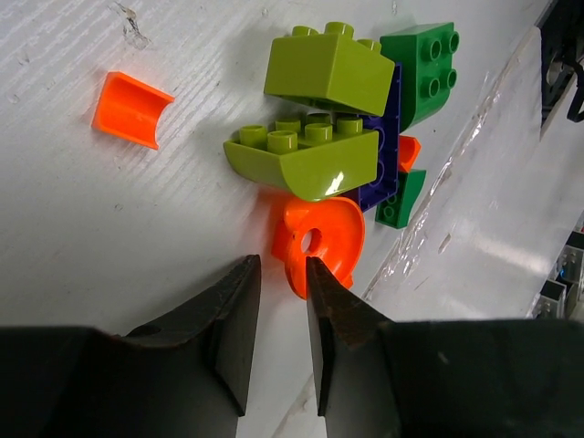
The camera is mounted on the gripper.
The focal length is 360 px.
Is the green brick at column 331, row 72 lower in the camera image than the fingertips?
no
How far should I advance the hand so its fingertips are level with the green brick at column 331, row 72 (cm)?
approx. 2.1 cm
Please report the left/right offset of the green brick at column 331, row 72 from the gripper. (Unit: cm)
right: 1.7 cm
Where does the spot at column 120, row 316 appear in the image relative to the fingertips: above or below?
below
